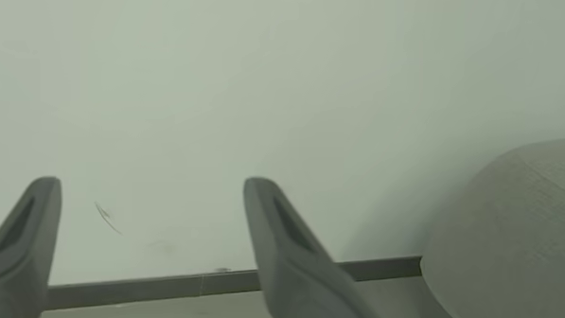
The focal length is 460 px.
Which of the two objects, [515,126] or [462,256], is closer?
[462,256]

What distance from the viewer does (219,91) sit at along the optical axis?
569 mm

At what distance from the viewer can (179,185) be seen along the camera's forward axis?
619 mm

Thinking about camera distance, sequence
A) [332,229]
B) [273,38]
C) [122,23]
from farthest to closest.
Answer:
[332,229] → [273,38] → [122,23]

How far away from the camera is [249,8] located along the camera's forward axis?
1.742 ft

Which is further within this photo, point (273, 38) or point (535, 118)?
point (535, 118)

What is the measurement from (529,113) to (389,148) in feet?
0.744

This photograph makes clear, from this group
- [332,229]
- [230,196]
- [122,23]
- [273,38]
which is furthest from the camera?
[332,229]

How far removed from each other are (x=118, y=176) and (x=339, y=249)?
1.313ft

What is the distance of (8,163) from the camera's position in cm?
50.4

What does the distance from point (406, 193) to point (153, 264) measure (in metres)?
0.409

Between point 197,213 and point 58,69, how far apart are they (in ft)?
0.935

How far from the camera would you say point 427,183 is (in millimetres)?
794

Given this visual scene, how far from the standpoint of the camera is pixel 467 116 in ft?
2.452

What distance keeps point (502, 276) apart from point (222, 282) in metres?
0.376

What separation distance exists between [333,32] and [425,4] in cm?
12.0

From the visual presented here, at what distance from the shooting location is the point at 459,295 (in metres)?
0.667

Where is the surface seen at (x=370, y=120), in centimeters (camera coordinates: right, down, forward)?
(11.5, -5.3, 68.3)

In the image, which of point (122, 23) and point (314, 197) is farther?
point (314, 197)

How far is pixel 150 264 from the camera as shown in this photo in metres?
0.676

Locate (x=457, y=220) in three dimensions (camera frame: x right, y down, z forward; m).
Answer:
(0.224, 0.081, 0.682)

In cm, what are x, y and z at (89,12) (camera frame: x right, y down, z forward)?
(-20.1, -15.7, 46.0)

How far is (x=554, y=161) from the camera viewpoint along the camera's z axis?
625 millimetres
